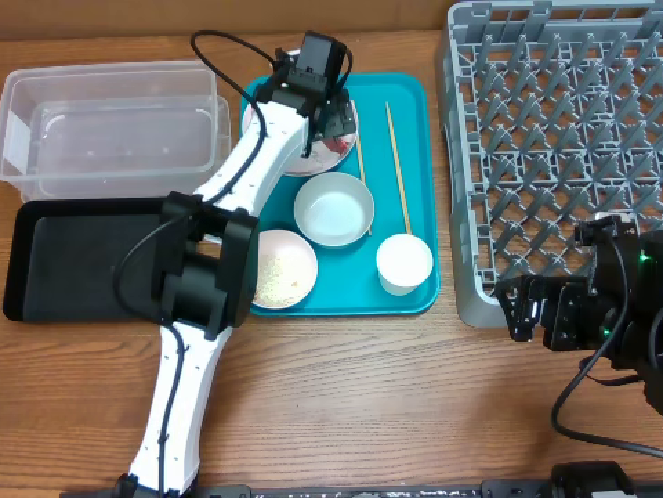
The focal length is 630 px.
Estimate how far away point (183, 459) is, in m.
0.665
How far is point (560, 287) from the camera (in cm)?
58.0
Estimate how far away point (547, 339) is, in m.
0.593
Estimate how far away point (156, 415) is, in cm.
65.2
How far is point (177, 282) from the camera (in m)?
0.610
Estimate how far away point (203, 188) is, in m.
0.604
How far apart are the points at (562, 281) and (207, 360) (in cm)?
35.3
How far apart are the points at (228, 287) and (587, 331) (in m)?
0.333
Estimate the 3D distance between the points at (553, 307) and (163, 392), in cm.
39.1
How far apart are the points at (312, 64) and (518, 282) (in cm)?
37.0
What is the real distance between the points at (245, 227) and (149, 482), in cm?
30.5
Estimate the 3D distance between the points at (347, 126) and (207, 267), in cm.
40.0
